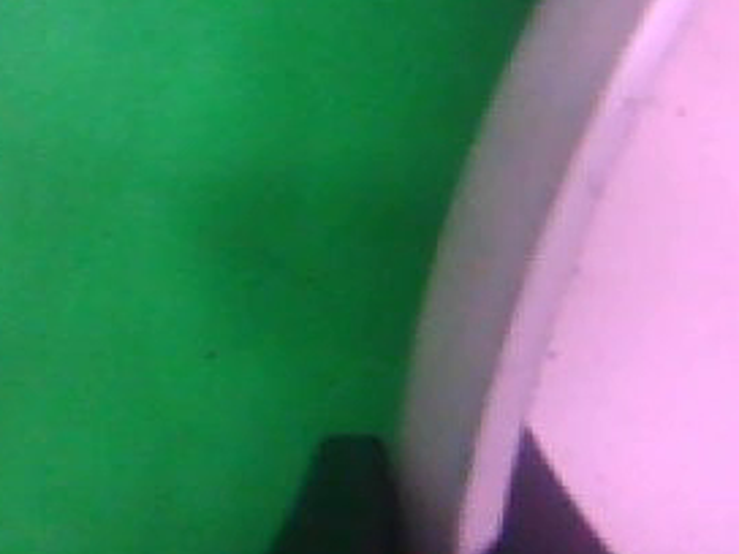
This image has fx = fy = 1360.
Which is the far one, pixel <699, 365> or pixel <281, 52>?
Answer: Pixel <281, 52>.
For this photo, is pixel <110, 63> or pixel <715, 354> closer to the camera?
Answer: Pixel <715, 354>.
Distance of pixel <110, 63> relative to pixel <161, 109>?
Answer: About 0.011m.
